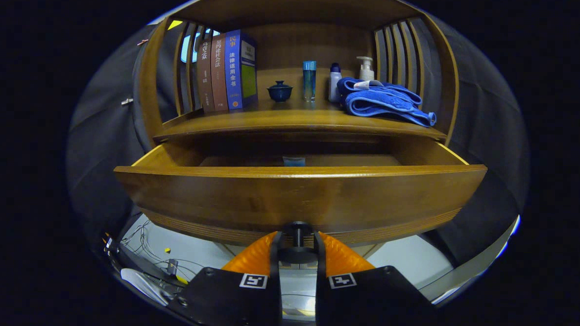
Q: Check whether the distance from the camera to the blue bottle at (309, 81) exceeds 29 cm. (yes/no)
A: yes
Q: For this image, determine the depth of point (294, 192). Give it in cm.
A: It's about 11.0 cm away.
Q: Quick sanity check: the pump dispenser at (365, 68) more than 27 cm out from the camera? (yes/no)
A: yes
Q: is the small dark lidded cup at (279, 91) closer than 53 cm to the camera
(yes/no)
A: yes
